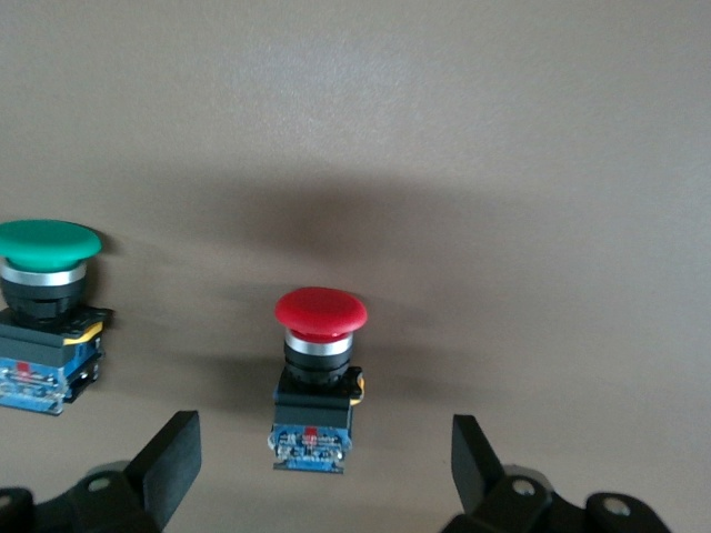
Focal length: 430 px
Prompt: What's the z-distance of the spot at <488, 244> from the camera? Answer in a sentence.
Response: The spot at <488, 244> sits 19.5 cm from the camera.

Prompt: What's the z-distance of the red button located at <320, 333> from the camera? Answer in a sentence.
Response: The red button located at <320, 333> sits 16.7 cm from the camera.

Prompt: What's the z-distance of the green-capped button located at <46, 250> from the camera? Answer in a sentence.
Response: The green-capped button located at <46, 250> sits 16.1 cm from the camera.

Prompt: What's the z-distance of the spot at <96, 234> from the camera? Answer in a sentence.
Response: The spot at <96, 234> sits 19.0 cm from the camera.

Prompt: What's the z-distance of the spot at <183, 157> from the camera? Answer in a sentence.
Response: The spot at <183, 157> sits 18.2 cm from the camera.

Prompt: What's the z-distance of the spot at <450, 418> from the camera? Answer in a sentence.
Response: The spot at <450, 418> sits 21.9 cm from the camera.

